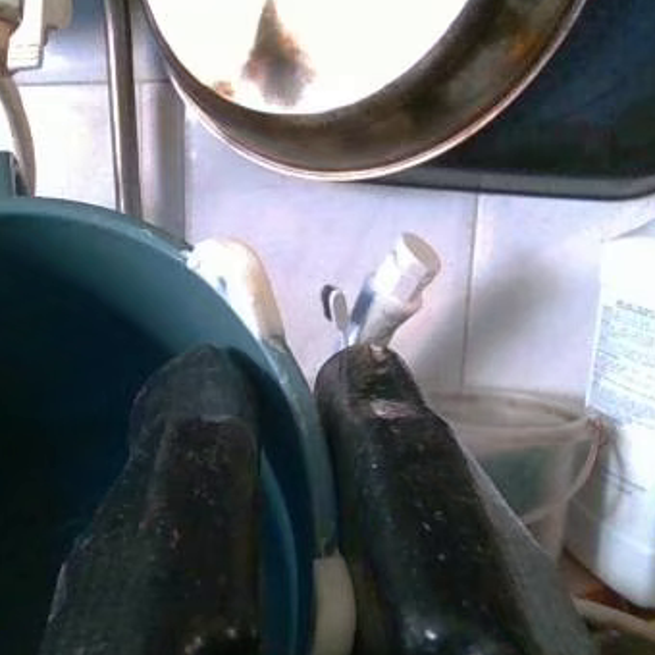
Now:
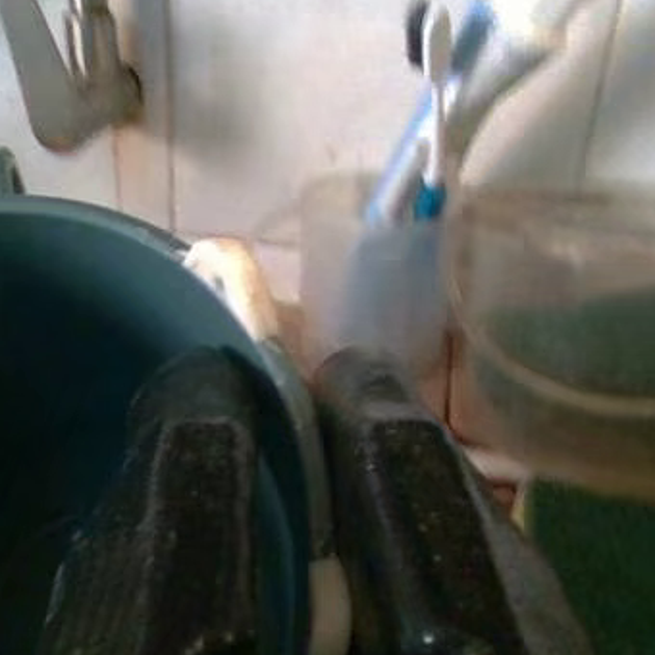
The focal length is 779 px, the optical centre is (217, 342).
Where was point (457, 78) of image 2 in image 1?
[356, 326]
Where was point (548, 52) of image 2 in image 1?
[412, 312]
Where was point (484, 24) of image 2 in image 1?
[369, 297]
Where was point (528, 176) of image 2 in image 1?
[427, 383]
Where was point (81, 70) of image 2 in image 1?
hidden
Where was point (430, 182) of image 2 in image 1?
hidden
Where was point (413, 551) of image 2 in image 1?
on the gripper
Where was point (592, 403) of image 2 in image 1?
hidden
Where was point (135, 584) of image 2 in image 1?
on the gripper
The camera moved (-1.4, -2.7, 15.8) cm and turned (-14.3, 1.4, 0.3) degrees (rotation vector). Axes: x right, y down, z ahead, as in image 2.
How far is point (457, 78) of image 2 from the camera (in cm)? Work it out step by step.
In image 1: (356, 326)
Lens distortion: small
Corrected for the turn = (356, 326) rotated by (14.3, -1.4, -0.3) degrees = (341, 126)
Parallax in x = 341 - 457 = -116 px
Pixels from centre = 341 - 217 = 124 px
Depth = (focal length · move right - pixels from centre · move ahead) / parallax = (779 · (-1.4) - 124 · 15.8) / (-116) = (-1090.6 - 1959.2) / (-116) = -3049.8 / (-116) = 26.3 cm
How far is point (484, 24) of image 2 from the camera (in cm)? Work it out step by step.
In image 1: (369, 297)
Lens distortion: small
Corrected for the turn = (369, 297) rotated by (14.3, -1.4, -0.3) degrees = (355, 95)
Parallax in x = 355 - 484 = -129 px
Pixels from centre = 355 - 217 = 138 px
Depth = (focal length · move right - pixels from centre · move ahead) / parallax = (779 · (-1.4) - 138 · 15.8) / (-129) = (-1090.6 - 2180.4) / (-129) = -3271 / (-129) = 25.4 cm
